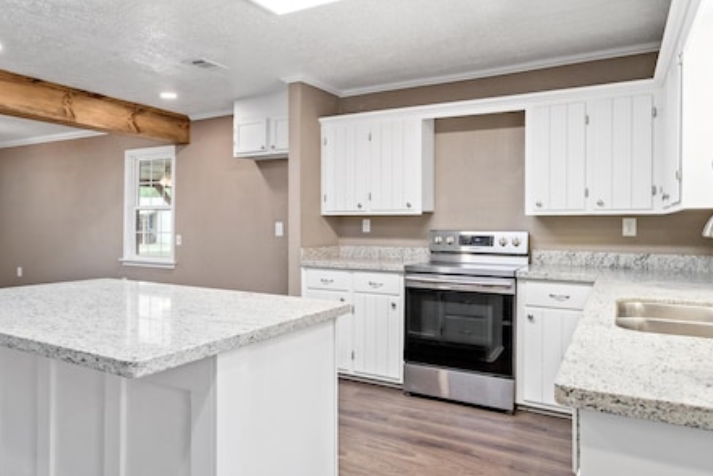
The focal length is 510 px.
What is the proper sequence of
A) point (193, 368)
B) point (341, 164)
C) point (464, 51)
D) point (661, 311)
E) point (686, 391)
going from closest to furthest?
point (686, 391) → point (193, 368) → point (661, 311) → point (464, 51) → point (341, 164)

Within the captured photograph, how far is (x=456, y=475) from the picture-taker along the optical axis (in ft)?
8.11

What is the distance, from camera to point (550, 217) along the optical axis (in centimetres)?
382

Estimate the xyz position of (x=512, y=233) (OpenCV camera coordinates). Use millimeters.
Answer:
(1171, -30, 3894)

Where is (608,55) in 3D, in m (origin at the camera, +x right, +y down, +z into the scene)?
(1.73, -1.26, 3.60)

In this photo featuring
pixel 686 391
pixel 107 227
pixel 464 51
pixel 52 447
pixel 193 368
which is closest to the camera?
pixel 686 391

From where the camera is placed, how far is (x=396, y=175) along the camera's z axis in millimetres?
4064

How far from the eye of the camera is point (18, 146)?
7.09 m

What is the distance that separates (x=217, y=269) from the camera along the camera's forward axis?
5400 mm

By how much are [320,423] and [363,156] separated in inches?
103

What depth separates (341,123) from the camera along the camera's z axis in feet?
13.9

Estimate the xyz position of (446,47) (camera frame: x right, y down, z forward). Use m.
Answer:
(0.60, -1.29, 3.48)

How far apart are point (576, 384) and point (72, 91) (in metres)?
4.82

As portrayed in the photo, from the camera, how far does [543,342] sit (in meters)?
3.26

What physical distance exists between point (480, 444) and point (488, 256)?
1.54 metres

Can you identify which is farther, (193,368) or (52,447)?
(52,447)

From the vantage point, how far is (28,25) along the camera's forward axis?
3.00 metres

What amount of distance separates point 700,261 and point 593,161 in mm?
921

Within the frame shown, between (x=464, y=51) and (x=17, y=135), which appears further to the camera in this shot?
(x=17, y=135)

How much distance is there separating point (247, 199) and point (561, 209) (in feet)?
9.99

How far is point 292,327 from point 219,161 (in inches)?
161

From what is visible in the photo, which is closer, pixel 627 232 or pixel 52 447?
pixel 52 447

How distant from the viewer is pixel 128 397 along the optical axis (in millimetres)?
1587
